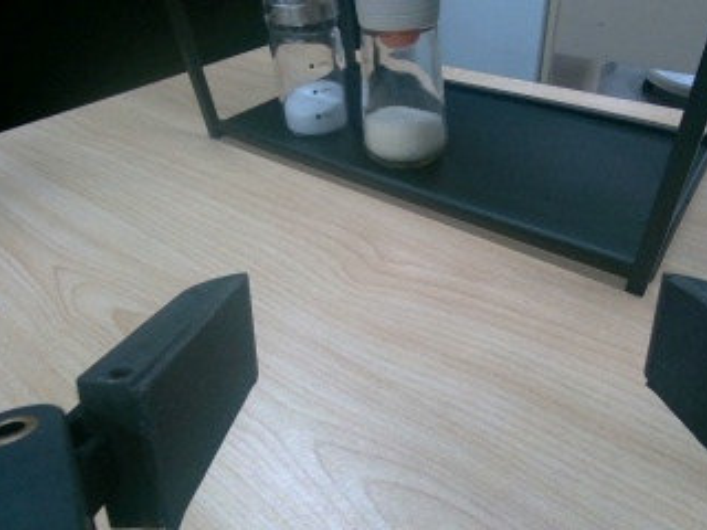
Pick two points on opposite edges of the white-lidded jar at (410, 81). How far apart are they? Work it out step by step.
True size ≈ 5.8 cm
Edges: (363, 85), (440, 80)
Size in pixels = √((440 - 363)² + (85 - 80)²) = 77 px
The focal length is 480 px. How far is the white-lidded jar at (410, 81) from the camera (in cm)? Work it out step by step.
Distance from the camera = focal length · true size / size in pixels = 480 · 5.8 / 77 = 36.2 cm
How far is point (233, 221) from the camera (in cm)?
35.3
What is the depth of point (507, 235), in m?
0.33
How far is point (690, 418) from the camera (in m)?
0.09
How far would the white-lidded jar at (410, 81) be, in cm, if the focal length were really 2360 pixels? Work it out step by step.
Distance from the camera = focal length · true size / size in pixels = 2360 · 5.8 / 77 = 177.8 cm
